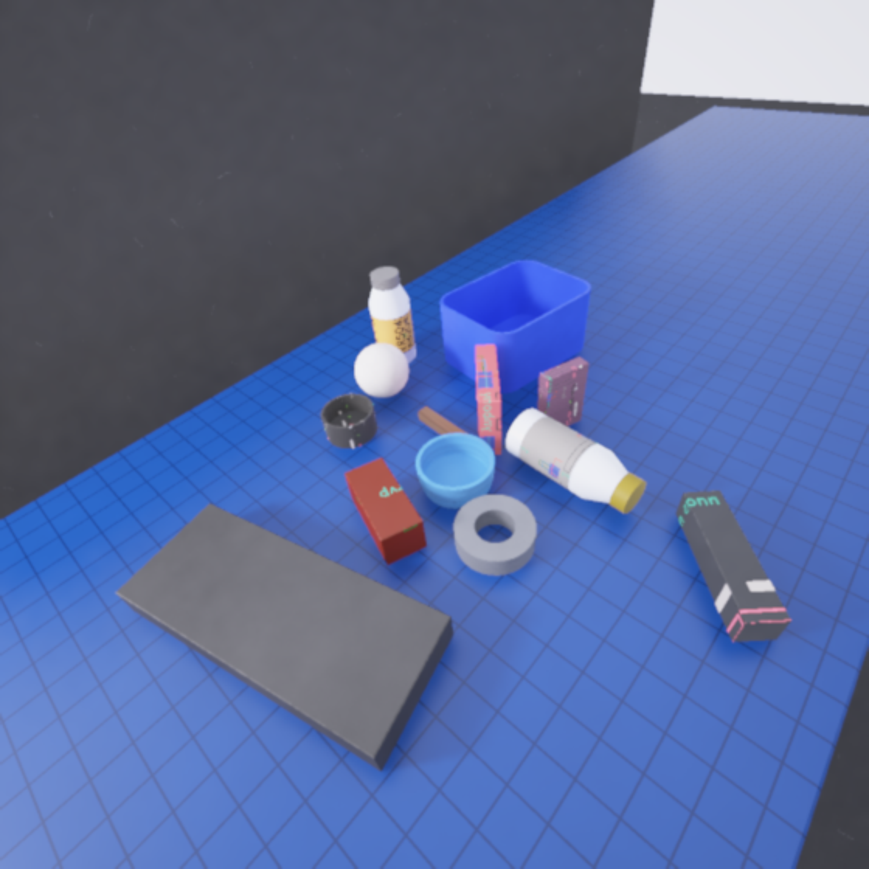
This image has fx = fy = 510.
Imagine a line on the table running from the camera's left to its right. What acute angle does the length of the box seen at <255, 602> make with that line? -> 29 deg
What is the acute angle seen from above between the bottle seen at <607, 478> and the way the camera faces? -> 38 deg
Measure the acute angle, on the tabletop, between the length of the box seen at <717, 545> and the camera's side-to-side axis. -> 89 deg
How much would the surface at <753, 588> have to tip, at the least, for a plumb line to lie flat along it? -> 90 deg
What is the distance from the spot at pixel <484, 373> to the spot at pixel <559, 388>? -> 6.8 cm
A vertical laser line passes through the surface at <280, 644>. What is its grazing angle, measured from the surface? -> 90 deg
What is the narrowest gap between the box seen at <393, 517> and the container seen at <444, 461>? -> 2.0 cm
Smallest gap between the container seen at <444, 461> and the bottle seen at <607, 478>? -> 1.8 cm
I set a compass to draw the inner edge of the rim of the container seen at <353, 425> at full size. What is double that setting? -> 4.7 cm
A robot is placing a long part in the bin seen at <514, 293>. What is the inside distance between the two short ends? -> 13.6 cm
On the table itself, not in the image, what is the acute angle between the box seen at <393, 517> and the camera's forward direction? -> 23 deg
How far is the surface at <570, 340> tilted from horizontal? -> 90 deg
